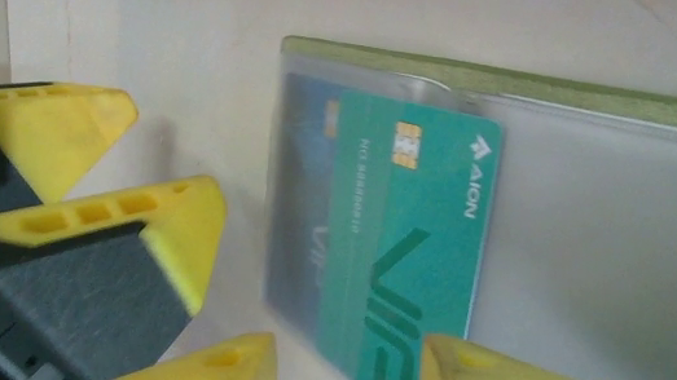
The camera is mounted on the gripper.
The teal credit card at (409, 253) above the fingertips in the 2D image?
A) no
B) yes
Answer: B
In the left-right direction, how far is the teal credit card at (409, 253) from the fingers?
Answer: 1.7 cm to the right
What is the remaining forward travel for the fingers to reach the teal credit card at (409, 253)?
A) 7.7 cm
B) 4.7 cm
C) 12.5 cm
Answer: B
